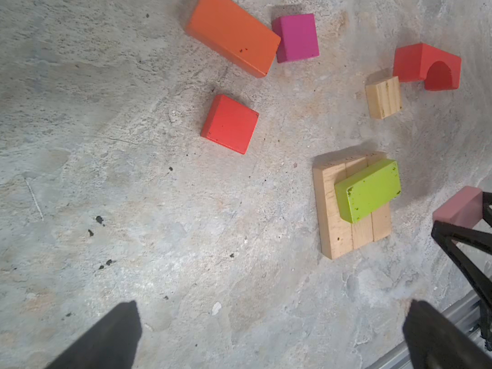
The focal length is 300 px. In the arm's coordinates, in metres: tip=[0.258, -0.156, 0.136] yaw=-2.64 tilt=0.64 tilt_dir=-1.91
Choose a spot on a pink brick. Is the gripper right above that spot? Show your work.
Pink brick: at (459, 211)
Spot straight below the gripper: (176, 214)
Offset right in the image ≈ 0.223 m
Offset up in the image ≈ -0.013 m
Image right, in the arm's axes = (cos(yaw), sin(yaw)) = (cos(-2.64), sin(-2.64)) = (-0.877, -0.481)
Image up, in the arm's axes = (-sin(yaw), cos(yaw)) = (0.481, -0.877)
Move = offset right * image right + offset up * image up = 0.223 * (-0.877, -0.481) + (-0.013) * (0.481, -0.877) = (-0.202, -0.096) m
New position = tip + move = (0.258, -0.156) + (-0.202, -0.096) = (0.056, -0.252) m
Length of the move = sqrt((-0.202)^2 + (-0.096)^2) = 0.224 m
Lined up (within 0.02 m)? 0.224 >= 0.02, so no
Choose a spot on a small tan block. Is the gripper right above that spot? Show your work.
Small tan block: at (384, 92)
Spot straight below the gripper: (176, 214)
Offset right in the image ≈ 0.180 m
Offset up in the image ≈ 0.084 m
Image right, in the arm's axes = (cos(yaw), sin(yaw)) = (cos(-2.64), sin(-2.64)) = (-0.877, -0.481)
Image up, in the arm's axes = (-sin(yaw), cos(yaw)) = (0.481, -0.877)
Move = offset right * image right + offset up * image up = 0.180 * (-0.877, -0.481) + 0.084 * (0.481, -0.877) = (-0.117, -0.160) m
New position = tip + move = (0.258, -0.156) + (-0.117, -0.160) = (0.141, -0.316) m
Length of the move = sqrt((-0.117)^2 + (-0.160)^2) = 0.198 m
Lined up (within 0.02 m)? 0.198 >= 0.02, so no
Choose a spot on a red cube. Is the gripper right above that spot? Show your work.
Red cube: at (232, 120)
Spot straight below the gripper: (176, 214)
Offset right in the image ≈ 0.034 m
Offset up in the image ≈ 0.059 m
Image right, in the arm's axes = (cos(yaw), sin(yaw)) = (cos(-2.64), sin(-2.64)) = (-0.877, -0.481)
Image up, in the arm's axes = (-sin(yaw), cos(yaw)) = (0.481, -0.877)
Move = offset right * image right + offset up * image up = 0.034 * (-0.877, -0.481) + 0.059 * (0.481, -0.877) = (-0.001, -0.068) m
New position = tip + move = (0.258, -0.156) + (-0.001, -0.068) = (0.257, -0.224) m
Length of the move = sqrt((-0.001)^2 + (-0.068)^2) = 0.068 m
Lined up (within 0.02 m)? 0.068 >= 0.02, so no
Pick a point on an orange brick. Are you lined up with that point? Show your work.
Orange brick: at (232, 32)
Spot straight below the gripper: (176, 214)
Offset right in the image ≈ 0.033 m
Offset up in the image ≈ 0.113 m
Image right, in the arm's axes = (cos(yaw), sin(yaw)) = (cos(-2.64), sin(-2.64)) = (-0.877, -0.481)
Image up, in the arm's axes = (-sin(yaw), cos(yaw)) = (0.481, -0.877)
Move = offset right * image right + offset up * image up = 0.033 * (-0.877, -0.481) + 0.113 * (0.481, -0.877) = (0.025, -0.115) m
New position = tip + move = (0.258, -0.156) + (0.025, -0.115) = (0.283, -0.271) m
Length of the move = sqrt(0.025^2 + (-0.115)^2) = 0.118 m
Lined up (within 0.02 m)? 0.118 >= 0.02, so no
